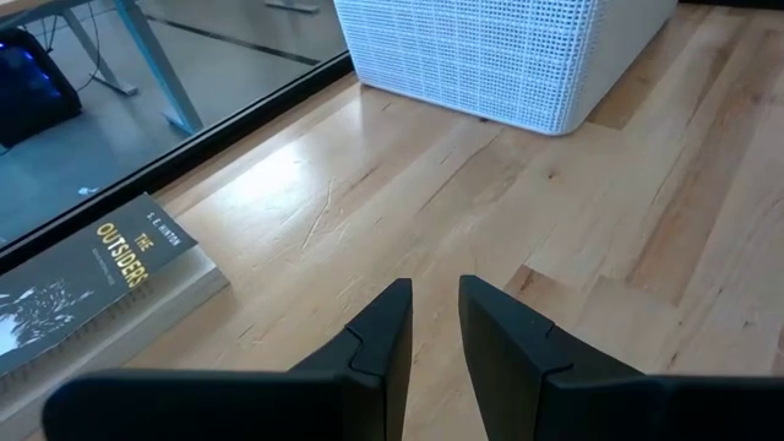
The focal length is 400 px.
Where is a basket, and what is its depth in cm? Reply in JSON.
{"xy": [516, 61], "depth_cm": 32.8}
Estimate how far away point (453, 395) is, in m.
0.22
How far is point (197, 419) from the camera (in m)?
0.04
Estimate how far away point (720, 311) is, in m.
0.23
